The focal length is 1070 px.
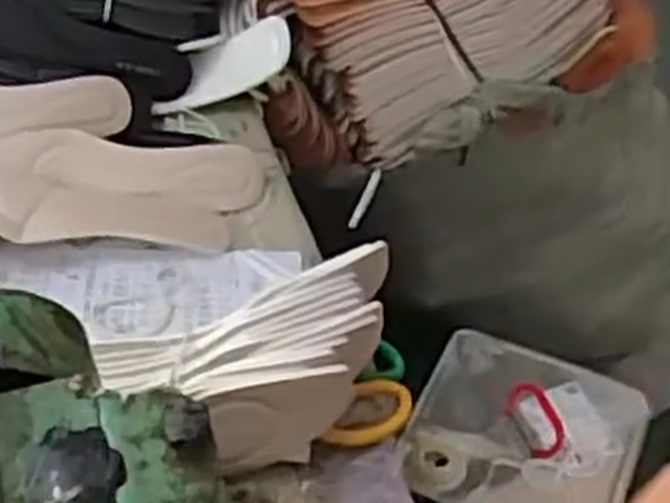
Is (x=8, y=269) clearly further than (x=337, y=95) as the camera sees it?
No

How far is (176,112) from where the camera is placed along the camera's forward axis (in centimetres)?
99.3

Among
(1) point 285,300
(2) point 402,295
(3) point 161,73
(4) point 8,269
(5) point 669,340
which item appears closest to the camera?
(1) point 285,300

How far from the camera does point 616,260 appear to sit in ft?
4.257

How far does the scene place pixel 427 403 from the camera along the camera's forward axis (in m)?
1.186

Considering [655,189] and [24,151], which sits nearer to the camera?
[24,151]

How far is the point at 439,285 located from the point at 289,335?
575 millimetres

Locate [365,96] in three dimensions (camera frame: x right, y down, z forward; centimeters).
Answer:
(2.9, -14.8, 101.8)

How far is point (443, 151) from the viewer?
104.5 cm

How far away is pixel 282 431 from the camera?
2.305ft

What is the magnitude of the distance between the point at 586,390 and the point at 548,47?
0.425 metres

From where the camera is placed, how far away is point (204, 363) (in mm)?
701

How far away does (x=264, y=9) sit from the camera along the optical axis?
0.974m

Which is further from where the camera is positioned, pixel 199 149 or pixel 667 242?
pixel 667 242

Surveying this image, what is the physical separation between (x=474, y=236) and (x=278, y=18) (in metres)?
0.370

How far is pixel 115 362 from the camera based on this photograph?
71.1cm

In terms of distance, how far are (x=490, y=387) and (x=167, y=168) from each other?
19.84 inches

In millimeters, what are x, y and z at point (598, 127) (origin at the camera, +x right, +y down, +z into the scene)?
(281, -133, 1160)

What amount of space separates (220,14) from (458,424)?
1.691 ft

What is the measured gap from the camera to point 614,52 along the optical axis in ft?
3.294

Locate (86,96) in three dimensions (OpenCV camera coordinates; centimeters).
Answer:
(-22.1, -13.8, 93.2)

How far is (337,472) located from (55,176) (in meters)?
0.351

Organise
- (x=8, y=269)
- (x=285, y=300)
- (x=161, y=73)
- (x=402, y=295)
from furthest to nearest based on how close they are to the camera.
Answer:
1. (x=402, y=295)
2. (x=161, y=73)
3. (x=8, y=269)
4. (x=285, y=300)
